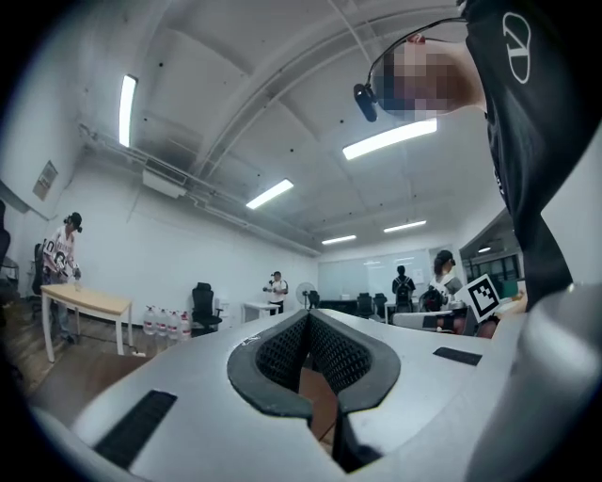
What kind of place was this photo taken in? A large indoor room, like a workshop or office.
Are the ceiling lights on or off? The ceiling lights are on.
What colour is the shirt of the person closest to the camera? The shirt is black with a white logo.
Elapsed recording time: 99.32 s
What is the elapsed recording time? 99.32 s
Is it more than 30 feet from the camera to the fan at x=308, y=296? no
